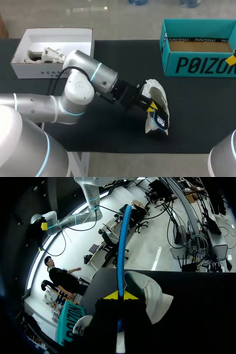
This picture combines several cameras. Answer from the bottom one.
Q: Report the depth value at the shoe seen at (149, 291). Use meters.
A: Depth: 0.116 meters.
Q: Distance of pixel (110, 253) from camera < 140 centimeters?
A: No
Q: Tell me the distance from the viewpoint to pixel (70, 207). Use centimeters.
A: Pixel (70, 207) sits about 220.6 centimeters away.
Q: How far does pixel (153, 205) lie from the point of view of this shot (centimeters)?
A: It's 363.6 centimeters away.
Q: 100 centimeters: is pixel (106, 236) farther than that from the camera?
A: Yes
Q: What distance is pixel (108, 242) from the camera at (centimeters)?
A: I'd say 208.2 centimeters.
